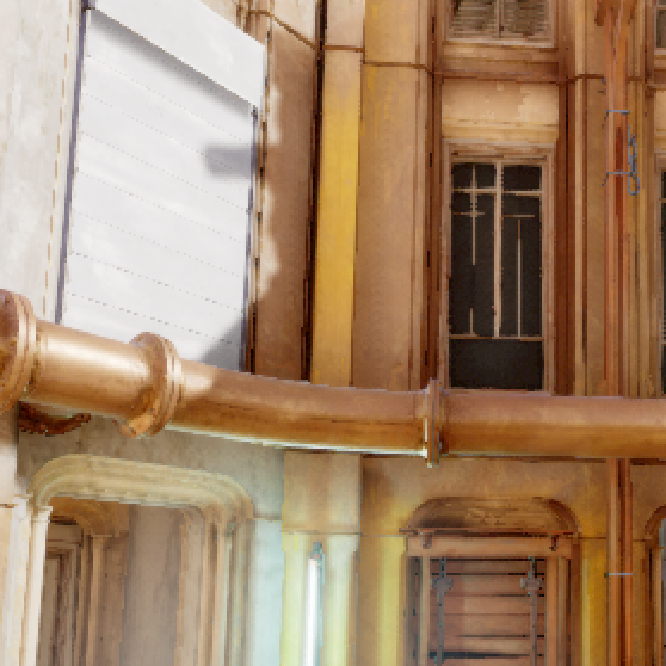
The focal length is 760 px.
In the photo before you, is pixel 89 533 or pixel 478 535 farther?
pixel 89 533

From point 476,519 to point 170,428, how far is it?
2979 mm

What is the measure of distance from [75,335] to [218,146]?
2.70 m

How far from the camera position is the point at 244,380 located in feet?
19.7

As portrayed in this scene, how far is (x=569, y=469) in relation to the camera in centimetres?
689

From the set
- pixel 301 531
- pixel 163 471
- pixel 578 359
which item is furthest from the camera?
pixel 578 359

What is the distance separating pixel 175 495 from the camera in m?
6.56

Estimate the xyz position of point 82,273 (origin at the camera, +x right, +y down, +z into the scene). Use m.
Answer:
(-1.73, -0.34, 6.30)

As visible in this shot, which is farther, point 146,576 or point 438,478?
point 146,576

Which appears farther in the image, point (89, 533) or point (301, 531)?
point (89, 533)

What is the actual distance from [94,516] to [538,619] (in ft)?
15.4

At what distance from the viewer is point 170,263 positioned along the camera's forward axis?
6812mm

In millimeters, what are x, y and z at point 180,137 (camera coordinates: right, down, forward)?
(-1145, -1495, 7172)

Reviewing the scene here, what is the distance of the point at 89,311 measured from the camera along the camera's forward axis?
6.25 meters

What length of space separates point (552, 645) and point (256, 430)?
3277 mm

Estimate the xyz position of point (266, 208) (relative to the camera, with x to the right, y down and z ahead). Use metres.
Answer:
(-0.52, -1.03, 7.61)

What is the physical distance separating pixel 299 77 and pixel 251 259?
2.06 metres

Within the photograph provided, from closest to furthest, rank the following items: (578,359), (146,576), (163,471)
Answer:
(163,471) → (578,359) → (146,576)

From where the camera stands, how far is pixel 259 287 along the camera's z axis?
7315 millimetres

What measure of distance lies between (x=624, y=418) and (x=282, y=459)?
3057mm

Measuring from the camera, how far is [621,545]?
21.4ft

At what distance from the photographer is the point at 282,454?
7.07 m

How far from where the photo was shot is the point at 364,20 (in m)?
8.64
